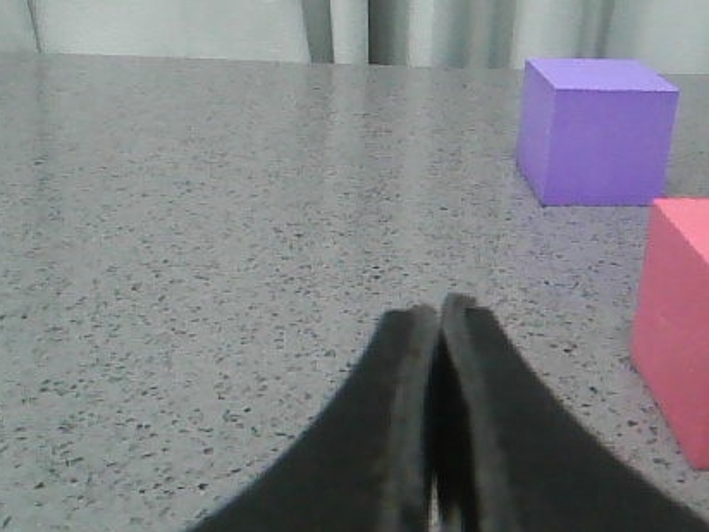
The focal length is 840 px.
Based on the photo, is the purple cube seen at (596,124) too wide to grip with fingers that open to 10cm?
no

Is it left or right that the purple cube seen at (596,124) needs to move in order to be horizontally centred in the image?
left

